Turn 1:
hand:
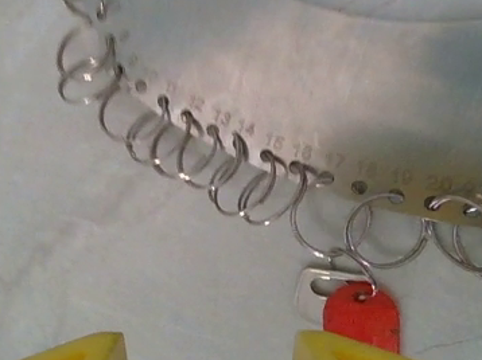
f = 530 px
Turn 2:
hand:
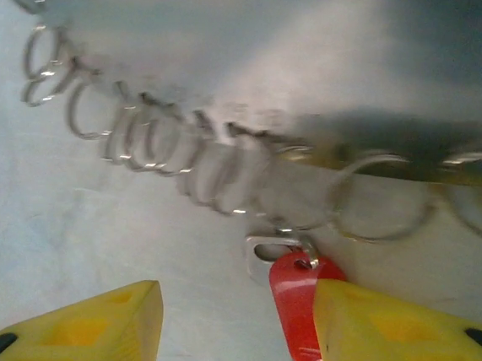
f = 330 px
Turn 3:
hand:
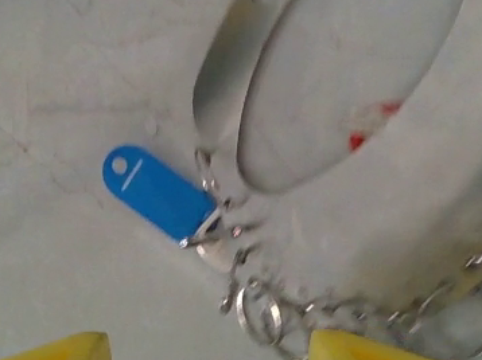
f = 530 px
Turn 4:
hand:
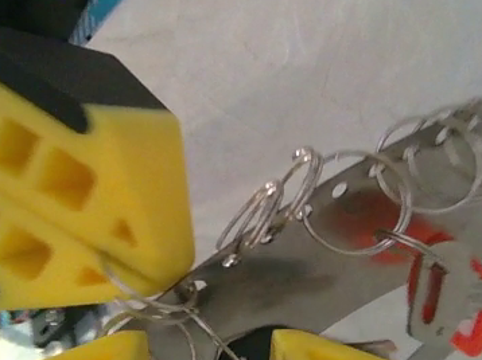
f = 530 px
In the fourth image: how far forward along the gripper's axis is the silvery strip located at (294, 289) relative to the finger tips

24 millimeters

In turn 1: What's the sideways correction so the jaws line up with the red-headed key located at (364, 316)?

47 millimeters right

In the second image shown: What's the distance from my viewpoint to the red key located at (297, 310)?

97 millimeters

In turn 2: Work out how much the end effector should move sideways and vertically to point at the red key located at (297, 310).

18 millimeters right, then 7 millimeters down

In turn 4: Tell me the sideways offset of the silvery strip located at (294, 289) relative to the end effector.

19 millimeters right

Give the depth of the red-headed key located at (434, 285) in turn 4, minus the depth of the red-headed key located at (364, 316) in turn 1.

-33 millimeters

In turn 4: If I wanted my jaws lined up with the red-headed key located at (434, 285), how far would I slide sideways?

53 millimeters right

